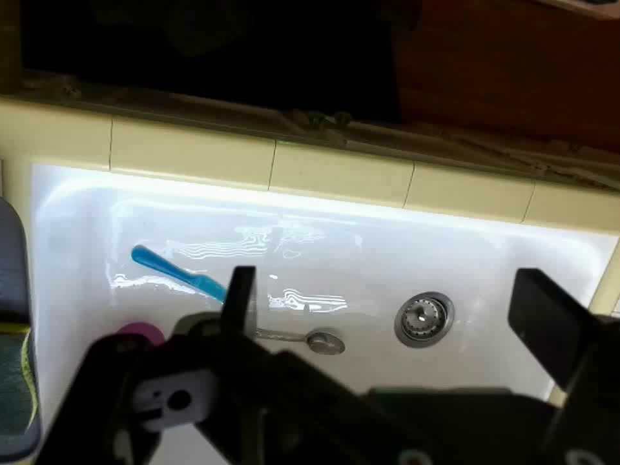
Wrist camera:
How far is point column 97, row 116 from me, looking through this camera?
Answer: 0.430 meters.
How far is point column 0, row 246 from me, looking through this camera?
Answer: 0.408 meters.
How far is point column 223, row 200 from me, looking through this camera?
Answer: 0.665 meters.
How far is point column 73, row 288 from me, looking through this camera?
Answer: 0.596 meters.
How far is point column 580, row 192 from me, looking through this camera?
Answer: 0.604 meters.
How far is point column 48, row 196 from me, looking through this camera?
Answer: 0.474 meters.
